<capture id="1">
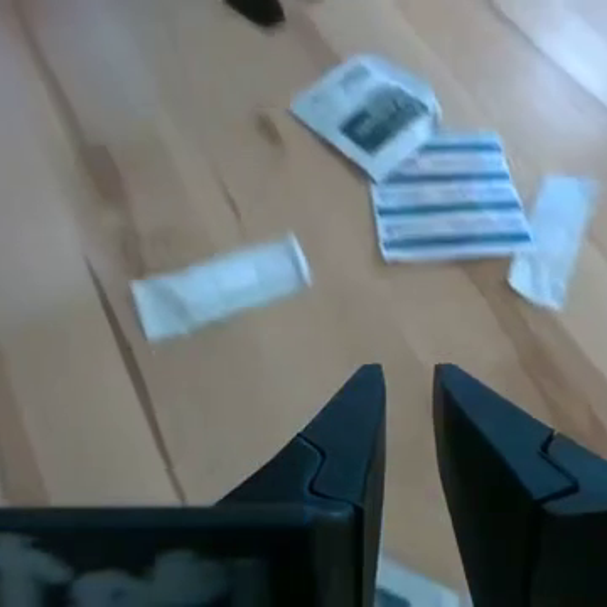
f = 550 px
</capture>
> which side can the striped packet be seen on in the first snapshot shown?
right
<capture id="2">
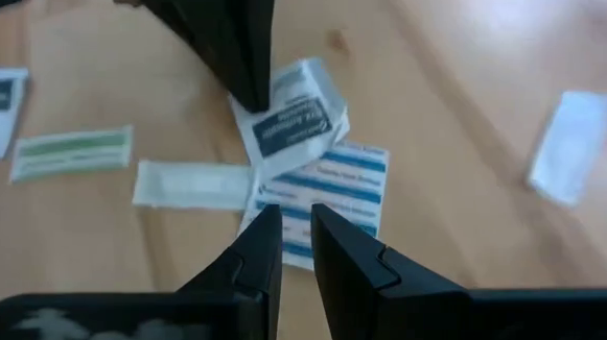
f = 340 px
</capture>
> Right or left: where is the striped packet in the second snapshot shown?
left
